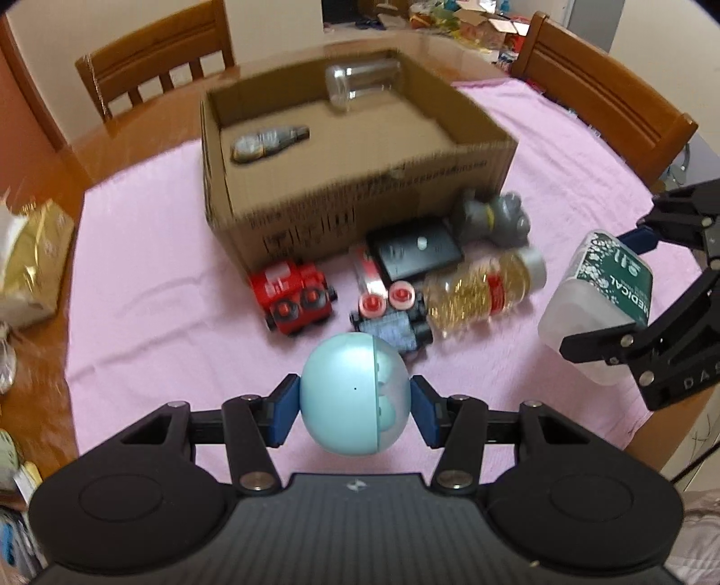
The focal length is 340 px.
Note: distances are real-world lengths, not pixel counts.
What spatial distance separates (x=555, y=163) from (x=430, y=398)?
37.0cm

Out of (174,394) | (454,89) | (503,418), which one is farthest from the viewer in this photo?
(454,89)

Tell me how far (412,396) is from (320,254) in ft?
0.508

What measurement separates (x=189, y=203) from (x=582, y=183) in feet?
1.470

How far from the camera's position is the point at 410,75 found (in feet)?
1.103

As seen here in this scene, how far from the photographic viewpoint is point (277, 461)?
0.660 ft

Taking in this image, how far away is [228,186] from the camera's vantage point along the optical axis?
0.970 ft

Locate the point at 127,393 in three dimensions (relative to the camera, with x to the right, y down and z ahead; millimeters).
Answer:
(-186, 73, 218)

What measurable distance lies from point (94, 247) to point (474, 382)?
0.402 metres

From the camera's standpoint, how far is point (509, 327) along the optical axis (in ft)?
0.796

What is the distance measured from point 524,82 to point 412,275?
60.4 cm

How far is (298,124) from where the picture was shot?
1.139 feet

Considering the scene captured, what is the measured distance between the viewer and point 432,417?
106 mm

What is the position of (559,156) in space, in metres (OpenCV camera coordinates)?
(0.259, -0.187, 0.339)

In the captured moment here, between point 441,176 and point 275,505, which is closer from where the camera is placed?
point 275,505

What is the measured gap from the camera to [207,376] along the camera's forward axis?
0.746 ft

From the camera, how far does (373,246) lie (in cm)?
25.6

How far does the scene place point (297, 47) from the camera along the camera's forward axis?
161.6cm

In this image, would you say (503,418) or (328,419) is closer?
(503,418)

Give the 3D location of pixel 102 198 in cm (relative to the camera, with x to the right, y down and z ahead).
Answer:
(-32.6, -13.4, 32.5)

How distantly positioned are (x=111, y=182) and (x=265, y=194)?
254mm

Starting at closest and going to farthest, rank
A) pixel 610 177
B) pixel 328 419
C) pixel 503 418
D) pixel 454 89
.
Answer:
pixel 503 418, pixel 328 419, pixel 454 89, pixel 610 177

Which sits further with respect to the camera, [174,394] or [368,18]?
[368,18]
